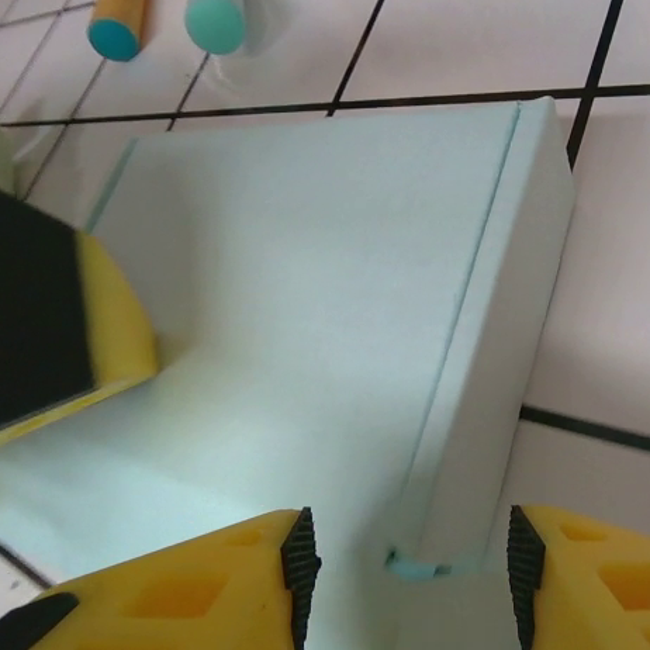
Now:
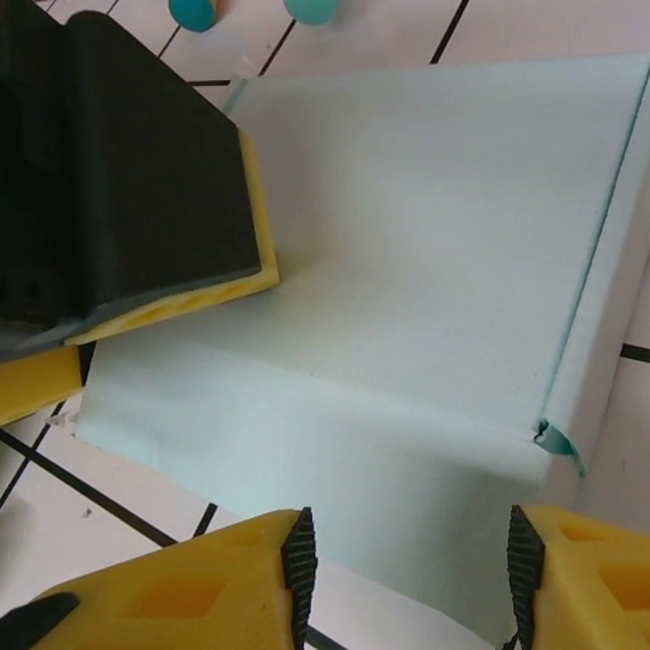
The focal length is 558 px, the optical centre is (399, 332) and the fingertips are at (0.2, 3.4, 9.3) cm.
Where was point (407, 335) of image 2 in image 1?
[265, 429]
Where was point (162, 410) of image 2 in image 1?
[59, 499]
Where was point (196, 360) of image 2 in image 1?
[81, 454]
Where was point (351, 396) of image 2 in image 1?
[212, 495]
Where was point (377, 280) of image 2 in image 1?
[248, 366]
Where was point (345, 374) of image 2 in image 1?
[207, 472]
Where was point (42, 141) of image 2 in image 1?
out of view
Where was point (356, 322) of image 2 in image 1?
[219, 413]
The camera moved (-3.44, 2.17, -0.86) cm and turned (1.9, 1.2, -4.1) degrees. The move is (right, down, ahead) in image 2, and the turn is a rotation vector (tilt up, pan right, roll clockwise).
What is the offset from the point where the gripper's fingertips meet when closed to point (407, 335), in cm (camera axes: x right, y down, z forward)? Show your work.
Same point in image 1: (265, 429)
Lens distortion: small
With the camera's turn undone = (265, 429) rotated by (-1.9, -1.2, 4.1) degrees = (244, 438)
Shift in x = 244 - 407 = -163 px
Pixels from centre = 244 - 399 = -155 px
Depth = (focal length × move right - pixels from centre × move ahead) / shift = (558 × (-3.44) - (-155) × (-0.86)) / (-163) = (-1919.52 - 133.3) / (-163) = -2052.82 / (-163) = 12.6 cm
Right of the camera = (x - centre x) × depth / focal length = (407 - 399) × 12.6 / 558 = 0.2 cm
Down from the camera = (y - centre y) × depth / focal length = (335 - 332) × 12.6 / 558 = 0.1 cm
Offset = (right, down, depth) - fingertips = (0.2, 0.1, 12.6) - (0.2, 3.4, 9.3) = (0.0, -3.3, 3.3) cm
If I closed now, would that point be between the fingertips? no
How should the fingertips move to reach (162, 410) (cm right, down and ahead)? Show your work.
Same point in image 1: (59, 499)
Lens distortion: small
With the camera's turn undone = (59, 499) rotated by (-1.9, -1.2, 4.1) degrees = (27, 496)
Shift in x = 27 - 162 = -135 px
Pixels from centre = 27 - 399 = -372 px
Depth = (focal length × move right - pixels from centre × move ahead) / shift = (558 × (-3.44) - (-372) × (-0.86)) / (-135) = (-1919.52 - 319.92) / (-135) = -2239.44 / (-135) = 16.6 cm
Right of the camera = (x - centre x) × depth / focal length = (162 - 399) × 16.6 / 558 = -7.1 cm
Down from the camera = (y - centre y) × depth / focal length = (410 - 332) × 16.6 / 558 = 2.3 cm
Offset = (right, down, depth) - fingertips = (-7.1, 2.3, 16.6) - (0.2, 3.4, 9.3) = (-7.3, -1.1, 7.3) cm
If I closed now, would that point be between the fingertips? no
